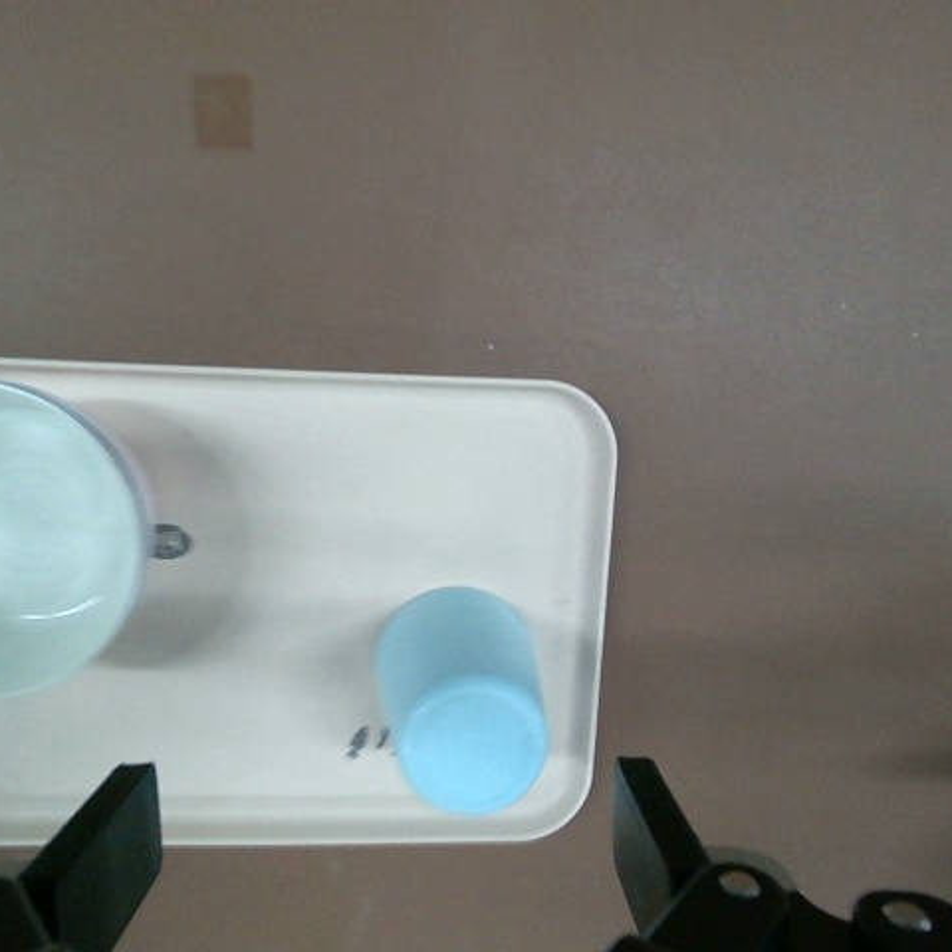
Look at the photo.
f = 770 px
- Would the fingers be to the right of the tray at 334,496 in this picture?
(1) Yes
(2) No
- 1
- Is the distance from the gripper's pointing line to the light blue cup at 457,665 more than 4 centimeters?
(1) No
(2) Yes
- 1
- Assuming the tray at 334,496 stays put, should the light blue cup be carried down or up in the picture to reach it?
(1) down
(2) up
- 2
